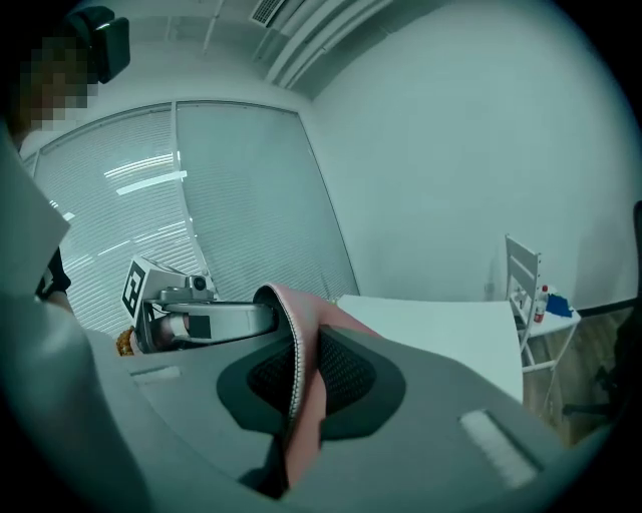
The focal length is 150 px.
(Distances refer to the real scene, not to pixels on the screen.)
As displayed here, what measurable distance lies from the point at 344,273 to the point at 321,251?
30.6 centimetres

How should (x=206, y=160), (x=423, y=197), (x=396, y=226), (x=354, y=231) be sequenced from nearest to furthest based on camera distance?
1. (x=206, y=160)
2. (x=423, y=197)
3. (x=396, y=226)
4. (x=354, y=231)

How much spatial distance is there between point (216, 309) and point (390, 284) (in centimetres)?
142.1

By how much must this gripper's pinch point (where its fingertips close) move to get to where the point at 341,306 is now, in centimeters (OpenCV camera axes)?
(11.4, 23.5, 67.8)

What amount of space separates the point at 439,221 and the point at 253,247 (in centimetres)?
127.2

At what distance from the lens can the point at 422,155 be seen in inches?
32.74

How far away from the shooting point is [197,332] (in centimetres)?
9.5

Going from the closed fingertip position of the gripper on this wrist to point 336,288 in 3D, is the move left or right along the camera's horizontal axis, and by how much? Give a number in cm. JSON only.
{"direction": "right", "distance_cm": 13.0}

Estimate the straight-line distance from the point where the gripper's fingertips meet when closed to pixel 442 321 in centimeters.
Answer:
56.7

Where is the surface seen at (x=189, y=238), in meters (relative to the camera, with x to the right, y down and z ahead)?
(-0.681, -0.070, 0.632)

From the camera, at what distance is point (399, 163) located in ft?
3.17

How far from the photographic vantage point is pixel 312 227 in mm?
1125

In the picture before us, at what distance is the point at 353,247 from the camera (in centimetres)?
141.7

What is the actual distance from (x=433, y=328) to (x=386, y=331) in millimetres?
168

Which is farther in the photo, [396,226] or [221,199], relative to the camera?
[396,226]

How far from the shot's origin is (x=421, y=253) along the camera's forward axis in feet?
3.57

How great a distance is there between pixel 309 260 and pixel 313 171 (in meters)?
0.74

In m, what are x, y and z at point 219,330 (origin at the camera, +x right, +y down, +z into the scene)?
(-0.080, 0.061, 0.098)

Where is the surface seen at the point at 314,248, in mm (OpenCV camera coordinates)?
(-53, -27, 1118)

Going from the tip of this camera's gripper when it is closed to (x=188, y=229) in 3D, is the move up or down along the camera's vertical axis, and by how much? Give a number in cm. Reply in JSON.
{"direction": "up", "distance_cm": 16.9}

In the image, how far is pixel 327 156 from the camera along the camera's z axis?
1269 millimetres

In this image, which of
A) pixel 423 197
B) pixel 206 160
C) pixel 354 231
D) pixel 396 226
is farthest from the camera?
pixel 354 231

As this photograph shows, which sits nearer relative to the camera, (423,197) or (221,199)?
(221,199)

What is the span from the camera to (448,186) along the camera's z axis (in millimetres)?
794

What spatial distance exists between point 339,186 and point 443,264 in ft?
3.58

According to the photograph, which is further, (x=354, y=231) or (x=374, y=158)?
(x=354, y=231)

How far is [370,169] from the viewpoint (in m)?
1.12
